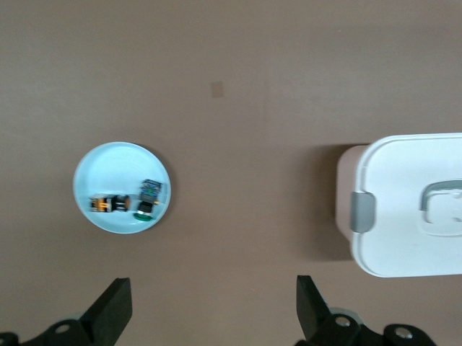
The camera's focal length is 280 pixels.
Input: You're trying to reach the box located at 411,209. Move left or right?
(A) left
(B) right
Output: (B) right
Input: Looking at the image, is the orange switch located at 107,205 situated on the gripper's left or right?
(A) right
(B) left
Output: (B) left
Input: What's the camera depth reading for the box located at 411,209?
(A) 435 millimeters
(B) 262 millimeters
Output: (A) 435 millimeters
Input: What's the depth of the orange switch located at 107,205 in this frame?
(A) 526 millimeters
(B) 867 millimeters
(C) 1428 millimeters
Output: (A) 526 millimeters
